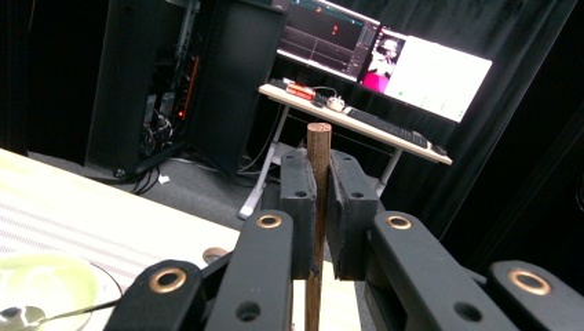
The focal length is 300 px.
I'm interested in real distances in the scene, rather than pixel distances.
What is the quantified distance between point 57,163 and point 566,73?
215.8 cm

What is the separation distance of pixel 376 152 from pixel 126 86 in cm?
151.7

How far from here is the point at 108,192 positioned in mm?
553

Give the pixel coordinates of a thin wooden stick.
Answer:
(321, 207)

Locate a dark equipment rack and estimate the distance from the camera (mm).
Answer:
(172,76), 1896 mm

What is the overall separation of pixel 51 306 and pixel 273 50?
1.415m

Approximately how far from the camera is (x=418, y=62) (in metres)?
1.618

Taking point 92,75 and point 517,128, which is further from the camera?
point 92,75

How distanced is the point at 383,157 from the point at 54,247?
6.099ft

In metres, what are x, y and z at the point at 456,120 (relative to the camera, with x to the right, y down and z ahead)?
(0.901, -0.244, 1.619)

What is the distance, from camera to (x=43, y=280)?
32.1 centimetres

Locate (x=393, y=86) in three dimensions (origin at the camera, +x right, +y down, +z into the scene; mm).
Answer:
(576, -447, 1683)

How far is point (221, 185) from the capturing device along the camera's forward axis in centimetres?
195.4

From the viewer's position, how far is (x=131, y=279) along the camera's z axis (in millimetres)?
407

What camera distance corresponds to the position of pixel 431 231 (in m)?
2.198

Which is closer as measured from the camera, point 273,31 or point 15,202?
point 15,202

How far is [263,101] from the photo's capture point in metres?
2.022

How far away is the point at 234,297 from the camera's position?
5.1cm

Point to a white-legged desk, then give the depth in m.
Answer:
[357, 123], 1.473 m

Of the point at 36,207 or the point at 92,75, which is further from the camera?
the point at 92,75
